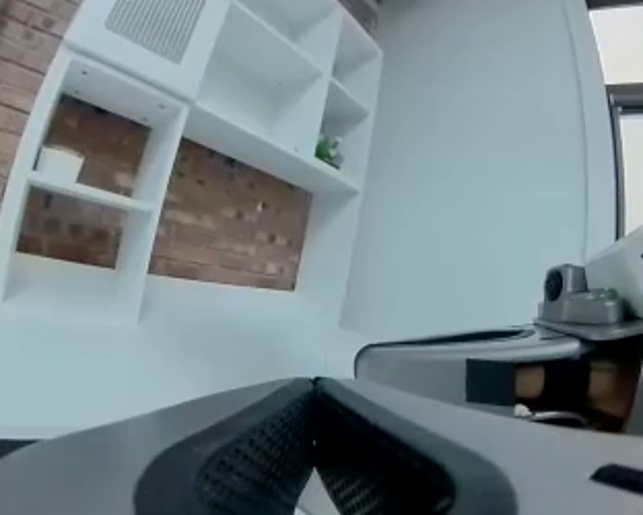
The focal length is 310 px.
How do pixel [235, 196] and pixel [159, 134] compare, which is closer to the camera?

pixel [159, 134]

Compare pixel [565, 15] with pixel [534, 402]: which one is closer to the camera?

pixel [534, 402]

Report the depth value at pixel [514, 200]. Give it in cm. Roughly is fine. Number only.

109

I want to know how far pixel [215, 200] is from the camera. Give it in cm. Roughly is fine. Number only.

105

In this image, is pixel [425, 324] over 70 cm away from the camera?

yes

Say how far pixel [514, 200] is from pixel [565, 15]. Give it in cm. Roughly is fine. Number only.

94

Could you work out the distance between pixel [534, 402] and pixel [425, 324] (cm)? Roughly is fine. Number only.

120

